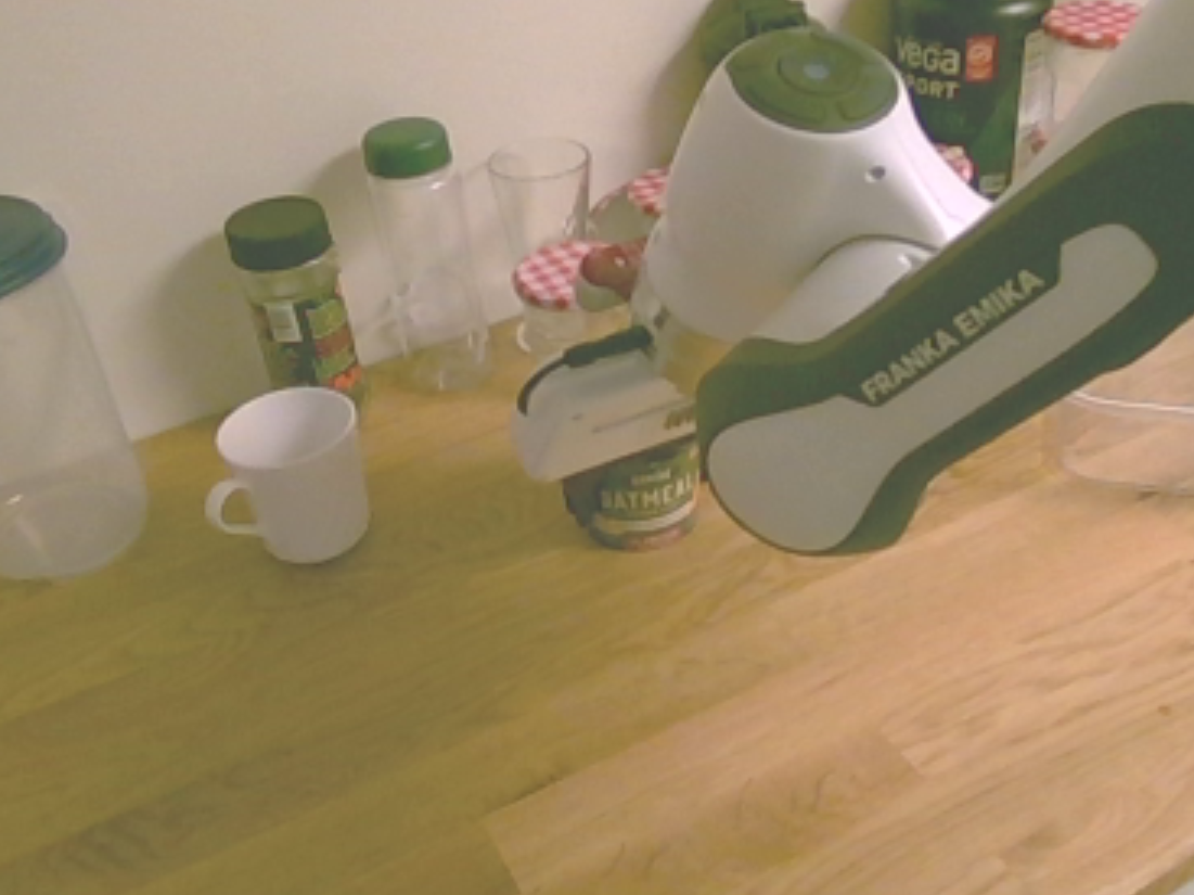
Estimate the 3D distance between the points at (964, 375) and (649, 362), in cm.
24.1
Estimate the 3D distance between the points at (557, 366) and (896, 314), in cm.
22.3
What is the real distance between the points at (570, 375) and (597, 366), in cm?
1.4
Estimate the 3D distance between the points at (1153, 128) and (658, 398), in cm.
34.0
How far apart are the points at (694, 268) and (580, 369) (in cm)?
8.5
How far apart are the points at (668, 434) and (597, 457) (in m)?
0.044
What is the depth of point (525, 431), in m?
0.654
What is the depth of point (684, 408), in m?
0.678
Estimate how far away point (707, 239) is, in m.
0.547
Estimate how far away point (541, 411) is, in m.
0.634
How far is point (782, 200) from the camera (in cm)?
51.4
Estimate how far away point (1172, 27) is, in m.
0.362
